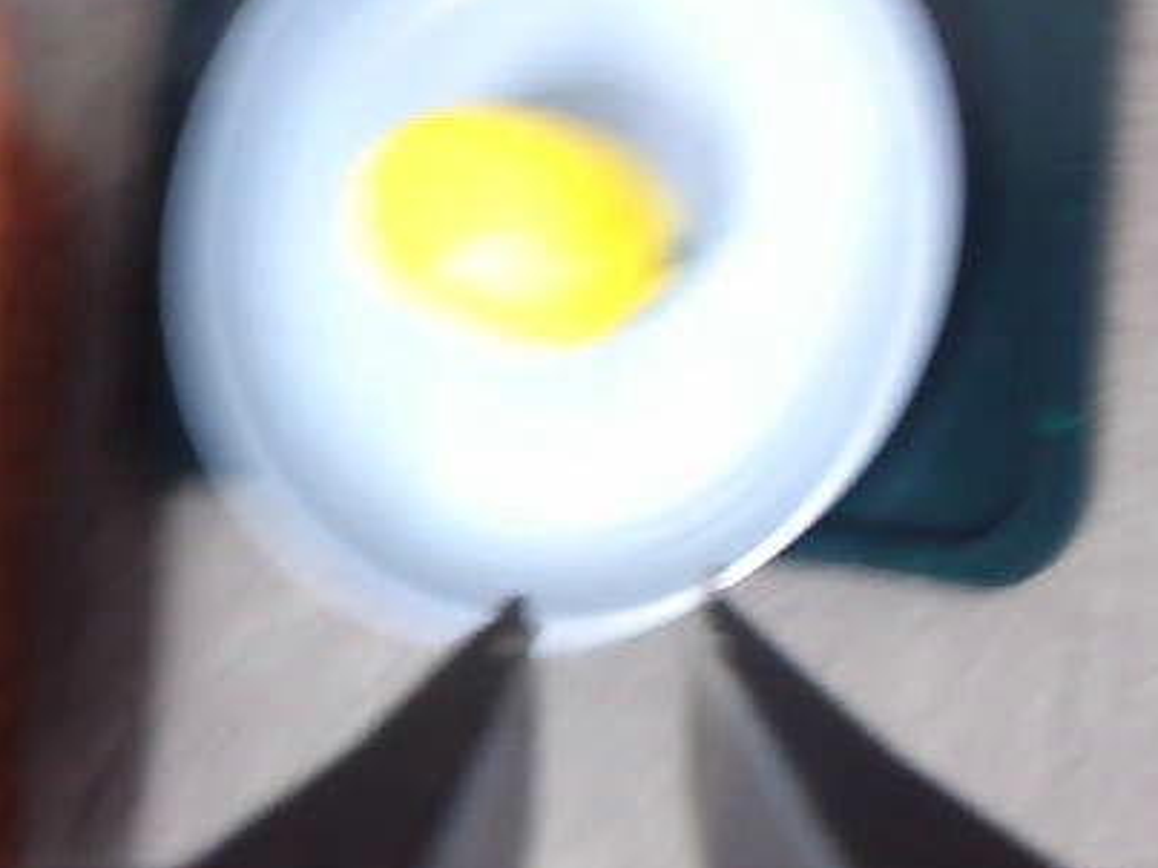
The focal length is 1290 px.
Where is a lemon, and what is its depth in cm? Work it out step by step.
Pixel: (512, 222)
Edges: (363, 162), (665, 282)
Size in the image = sqrt((665 - 363)**2 + (282 - 162)**2) = 325 px
Physical size ~ 7.0 cm
Depth = focal length * physical size / size in the image = 1290 * 7.0 / 325 = 27.8 cm
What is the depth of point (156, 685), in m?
0.360
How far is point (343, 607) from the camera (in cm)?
34.2
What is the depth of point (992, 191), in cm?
28.3
